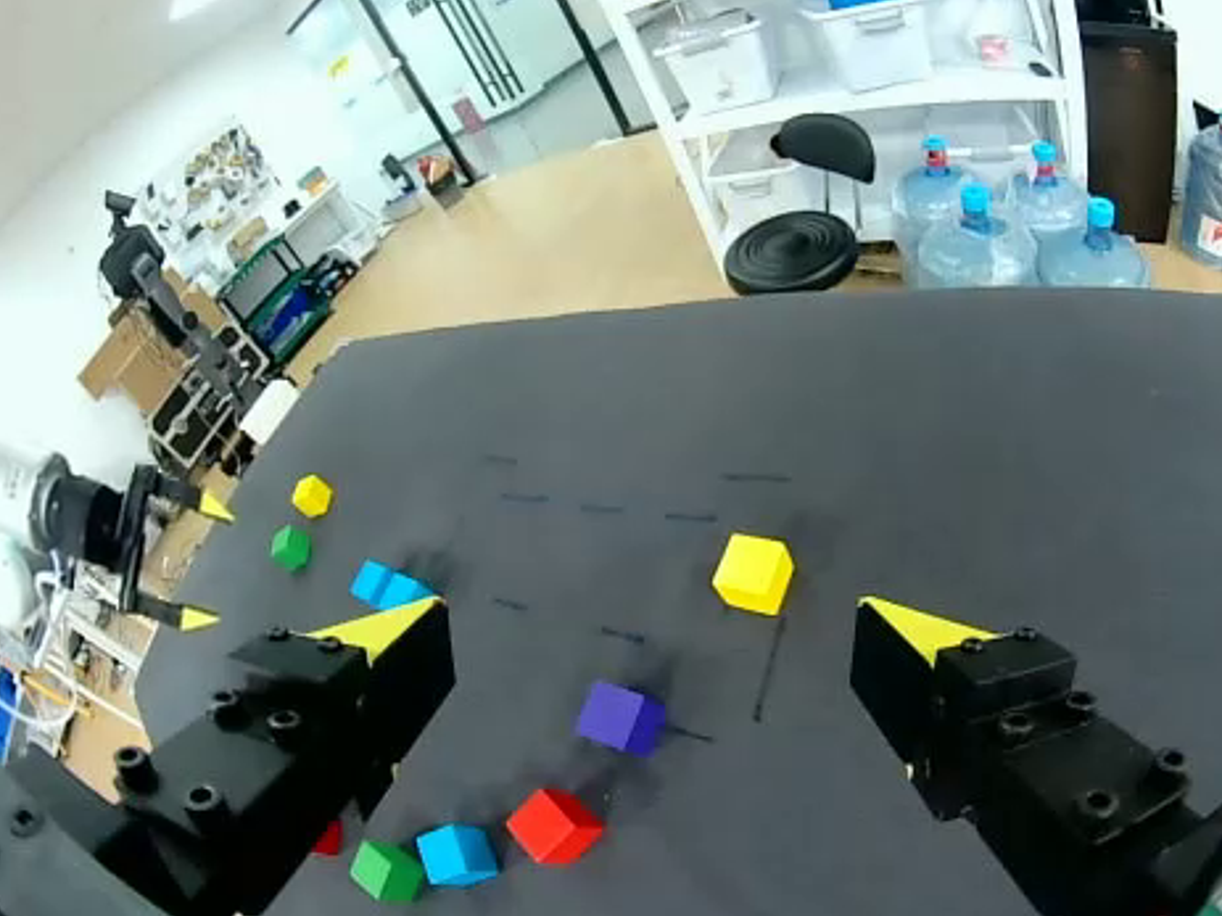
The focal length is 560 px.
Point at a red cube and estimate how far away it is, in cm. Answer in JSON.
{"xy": [552, 824], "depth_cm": 21.0}
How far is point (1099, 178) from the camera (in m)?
1.10
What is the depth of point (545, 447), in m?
0.45
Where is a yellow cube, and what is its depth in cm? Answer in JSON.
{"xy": [756, 563], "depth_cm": 27.6}
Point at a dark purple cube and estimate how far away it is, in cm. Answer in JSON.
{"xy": [621, 719], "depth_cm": 24.0}
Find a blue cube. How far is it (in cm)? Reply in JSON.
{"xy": [457, 853], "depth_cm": 20.7}
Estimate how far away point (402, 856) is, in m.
0.23
